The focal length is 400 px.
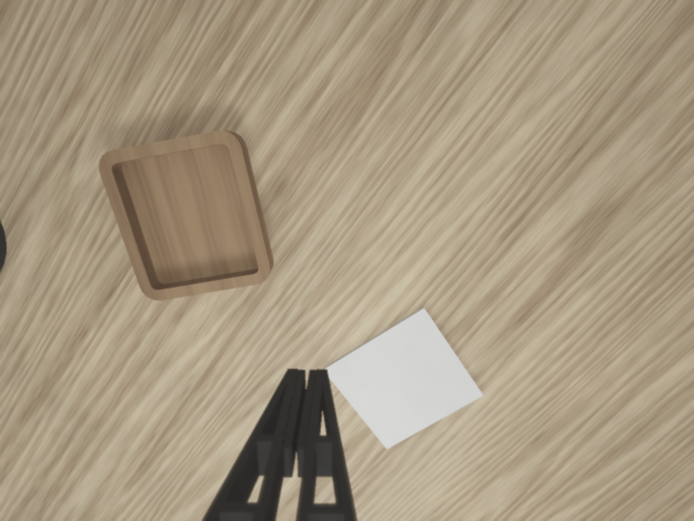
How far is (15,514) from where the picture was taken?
33.2 centimetres

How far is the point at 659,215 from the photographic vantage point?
0.263 m

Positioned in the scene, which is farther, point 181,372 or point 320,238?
point 181,372

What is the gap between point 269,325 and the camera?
283 millimetres

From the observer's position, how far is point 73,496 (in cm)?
32.7

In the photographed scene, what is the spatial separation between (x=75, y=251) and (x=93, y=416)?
132 millimetres

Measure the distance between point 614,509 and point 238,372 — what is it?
337 millimetres

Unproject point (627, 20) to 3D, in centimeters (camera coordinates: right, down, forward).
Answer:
(16.2, -13.9, 22.9)

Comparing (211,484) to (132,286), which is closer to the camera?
(132,286)

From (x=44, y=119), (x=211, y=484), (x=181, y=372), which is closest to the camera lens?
(x=44, y=119)

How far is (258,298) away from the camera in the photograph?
0.277m

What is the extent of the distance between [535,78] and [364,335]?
0.648 feet

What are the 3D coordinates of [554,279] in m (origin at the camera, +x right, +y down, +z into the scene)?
(0.144, 0.013, 0.275)

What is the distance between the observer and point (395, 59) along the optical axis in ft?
0.767

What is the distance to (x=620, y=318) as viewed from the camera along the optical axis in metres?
0.285

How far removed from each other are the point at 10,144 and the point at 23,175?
1.9cm

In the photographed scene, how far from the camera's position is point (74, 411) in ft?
0.994
